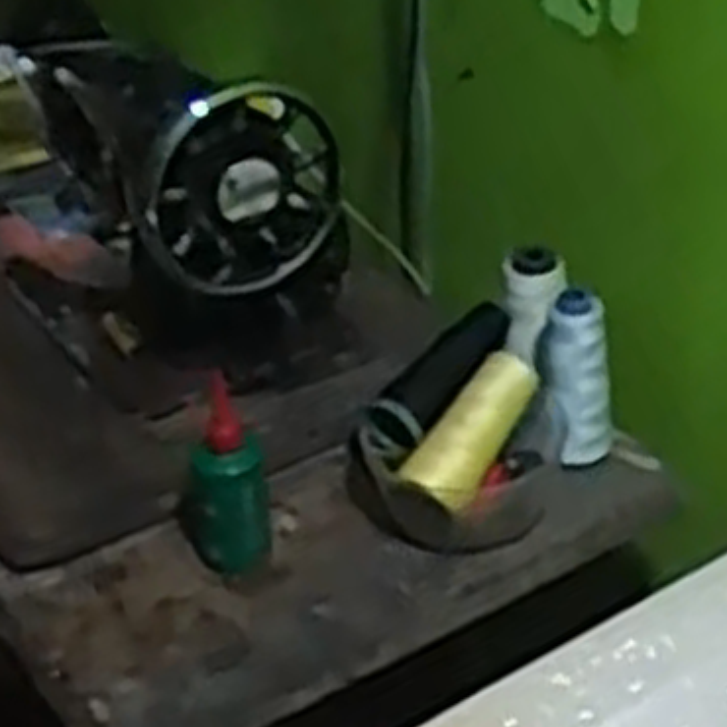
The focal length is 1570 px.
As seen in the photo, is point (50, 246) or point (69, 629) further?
point (50, 246)

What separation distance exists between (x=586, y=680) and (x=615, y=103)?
438mm

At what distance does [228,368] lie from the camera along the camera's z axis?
1.076 m

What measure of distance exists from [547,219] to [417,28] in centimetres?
17.7

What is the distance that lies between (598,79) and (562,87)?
1.35 inches

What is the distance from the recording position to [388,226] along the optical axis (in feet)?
4.073

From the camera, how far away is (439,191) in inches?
46.70

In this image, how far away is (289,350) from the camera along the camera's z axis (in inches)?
42.22

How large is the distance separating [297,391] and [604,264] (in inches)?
9.51

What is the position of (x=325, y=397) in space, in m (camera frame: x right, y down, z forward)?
(-0.025, 0.022, 1.051)

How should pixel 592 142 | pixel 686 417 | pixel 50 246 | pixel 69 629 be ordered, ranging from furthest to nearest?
pixel 50 246
pixel 592 142
pixel 686 417
pixel 69 629

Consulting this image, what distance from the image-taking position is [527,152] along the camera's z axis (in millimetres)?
1140

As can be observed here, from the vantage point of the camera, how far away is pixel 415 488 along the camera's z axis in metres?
0.914

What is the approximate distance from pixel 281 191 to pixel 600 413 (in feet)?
0.807

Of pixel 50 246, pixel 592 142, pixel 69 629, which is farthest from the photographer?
pixel 50 246

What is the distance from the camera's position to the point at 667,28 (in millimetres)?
1000

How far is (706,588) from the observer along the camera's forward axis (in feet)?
2.854

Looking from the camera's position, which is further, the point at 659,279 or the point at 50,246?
the point at 50,246

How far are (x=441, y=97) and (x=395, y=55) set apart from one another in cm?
6.0

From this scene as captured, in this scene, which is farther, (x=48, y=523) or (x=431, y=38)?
(x=431, y=38)

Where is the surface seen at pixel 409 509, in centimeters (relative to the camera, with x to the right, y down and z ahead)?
(2.8, 8.6, 93.3)

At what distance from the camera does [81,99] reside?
1207 mm

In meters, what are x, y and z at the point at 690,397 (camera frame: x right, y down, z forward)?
(0.212, 0.023, 1.009)
